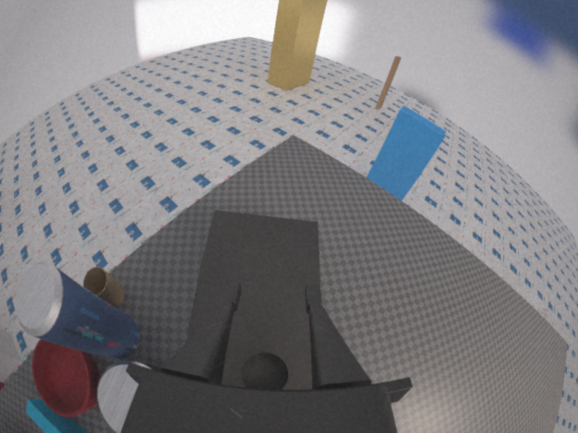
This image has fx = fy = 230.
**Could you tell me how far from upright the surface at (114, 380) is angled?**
90 deg

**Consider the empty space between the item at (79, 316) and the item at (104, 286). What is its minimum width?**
0.6 centimeters

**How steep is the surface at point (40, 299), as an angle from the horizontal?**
0 deg

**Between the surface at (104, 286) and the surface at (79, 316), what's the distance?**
12.9 centimeters

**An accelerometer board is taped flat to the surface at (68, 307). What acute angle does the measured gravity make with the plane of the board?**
0 deg

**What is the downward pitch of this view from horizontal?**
53 deg

